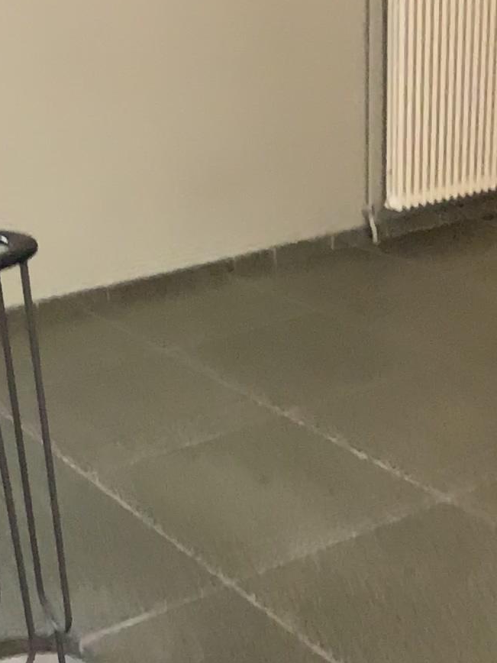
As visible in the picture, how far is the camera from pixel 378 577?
276 centimetres

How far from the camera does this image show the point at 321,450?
11.2 ft

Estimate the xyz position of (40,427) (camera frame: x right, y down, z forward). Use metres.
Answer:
(-0.42, 0.19, 2.43)

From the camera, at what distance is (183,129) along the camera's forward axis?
16.0ft

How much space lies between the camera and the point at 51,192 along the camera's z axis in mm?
4590

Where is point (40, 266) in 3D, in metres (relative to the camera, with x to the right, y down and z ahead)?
(-0.80, -0.24, 4.68)

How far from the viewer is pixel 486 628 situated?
2.55 m

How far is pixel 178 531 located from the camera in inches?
119

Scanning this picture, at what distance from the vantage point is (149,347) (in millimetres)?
4302

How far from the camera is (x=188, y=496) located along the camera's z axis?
318cm

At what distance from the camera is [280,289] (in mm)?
4824
